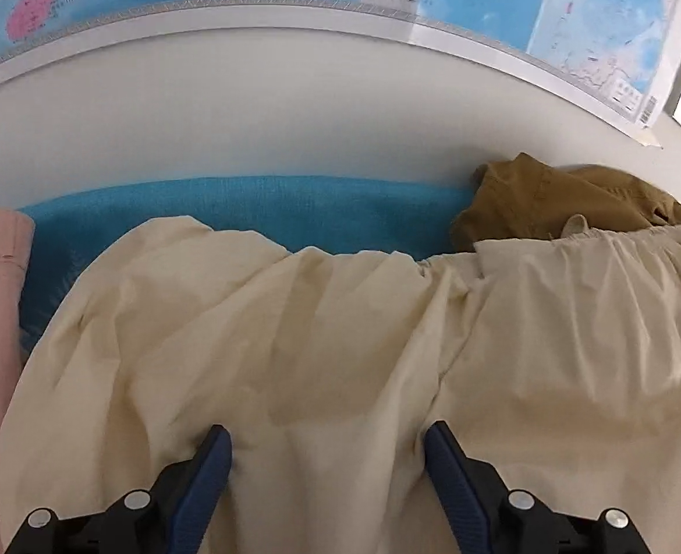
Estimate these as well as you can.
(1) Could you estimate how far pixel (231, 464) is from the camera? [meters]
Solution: 0.092 m
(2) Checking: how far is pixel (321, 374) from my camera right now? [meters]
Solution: 0.110 m
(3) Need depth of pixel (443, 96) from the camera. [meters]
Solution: 0.201 m
